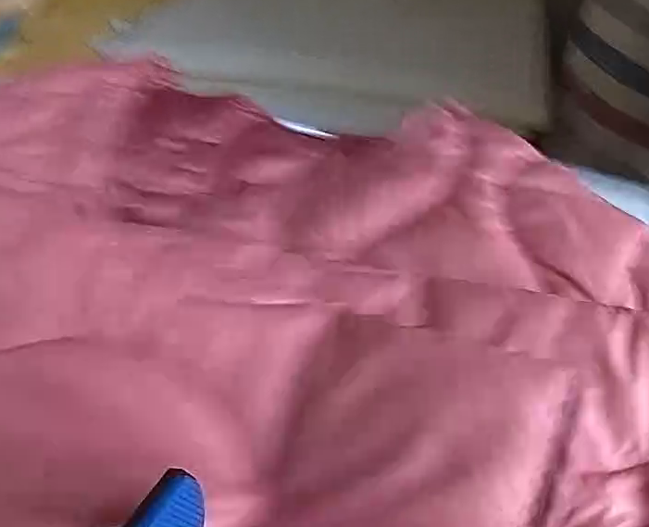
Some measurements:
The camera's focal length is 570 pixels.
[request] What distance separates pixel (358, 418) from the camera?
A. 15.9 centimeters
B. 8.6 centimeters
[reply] A
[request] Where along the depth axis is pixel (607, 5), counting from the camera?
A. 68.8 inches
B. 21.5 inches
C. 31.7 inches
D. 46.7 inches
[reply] B
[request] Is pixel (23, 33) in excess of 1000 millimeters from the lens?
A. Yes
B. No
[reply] B
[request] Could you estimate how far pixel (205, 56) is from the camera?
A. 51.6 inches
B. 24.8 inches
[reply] B
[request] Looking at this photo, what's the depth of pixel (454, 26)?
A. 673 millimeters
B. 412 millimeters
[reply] A
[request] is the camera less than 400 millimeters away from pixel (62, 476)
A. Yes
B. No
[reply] A
